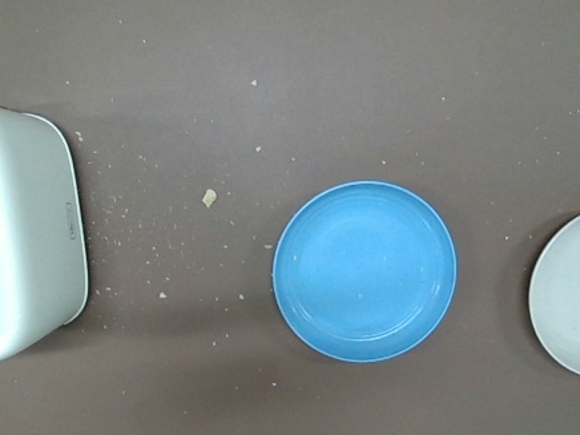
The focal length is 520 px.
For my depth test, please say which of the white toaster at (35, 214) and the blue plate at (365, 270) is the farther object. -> The blue plate.
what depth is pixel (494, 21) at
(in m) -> 0.572 m.
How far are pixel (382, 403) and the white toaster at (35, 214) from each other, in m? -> 0.427 m.
